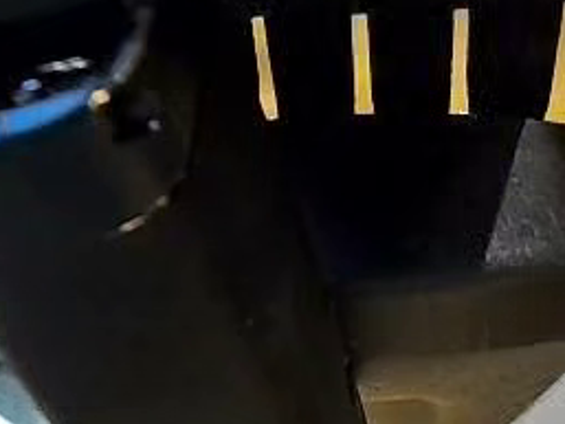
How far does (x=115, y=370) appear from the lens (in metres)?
0.07

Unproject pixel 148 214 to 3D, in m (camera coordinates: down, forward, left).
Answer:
(0.000, 0.059, 0.011)

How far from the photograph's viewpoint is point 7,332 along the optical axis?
0.07m

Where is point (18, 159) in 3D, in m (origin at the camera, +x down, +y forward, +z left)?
(-0.004, 0.055, 0.020)

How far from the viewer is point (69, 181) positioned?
5.6 cm

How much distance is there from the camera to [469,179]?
0.250 feet

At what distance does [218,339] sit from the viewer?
0.07 meters

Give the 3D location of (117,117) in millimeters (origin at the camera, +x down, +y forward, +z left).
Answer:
(-8, 55, 13)

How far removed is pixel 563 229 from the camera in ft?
0.24

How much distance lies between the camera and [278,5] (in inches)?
2.84

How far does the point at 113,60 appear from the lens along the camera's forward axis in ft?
0.19

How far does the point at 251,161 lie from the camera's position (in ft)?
0.22
